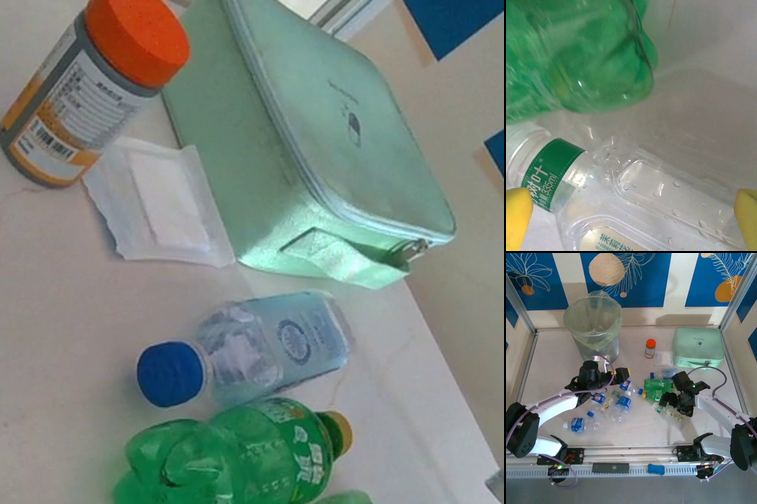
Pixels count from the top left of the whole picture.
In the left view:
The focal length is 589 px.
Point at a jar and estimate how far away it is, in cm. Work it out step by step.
Pixel: (88, 88)
Edges: (49, 52), (132, 117)
Apparent span = sqrt((132 - 49)^2 + (117 - 52)^2) = 105 px
Physical span: about 5.0 cm
Depth = focal length * physical span / apparent span = 589 * 5.0 / 105 = 28.0 cm
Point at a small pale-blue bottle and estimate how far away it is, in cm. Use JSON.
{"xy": [260, 351], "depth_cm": 32.4}
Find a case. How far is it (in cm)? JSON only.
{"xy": [312, 142], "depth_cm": 40.8}
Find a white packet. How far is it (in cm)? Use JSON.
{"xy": [163, 200], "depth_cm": 40.2}
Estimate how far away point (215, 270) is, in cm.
41.6
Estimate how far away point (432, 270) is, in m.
0.700
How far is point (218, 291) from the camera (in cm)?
40.9
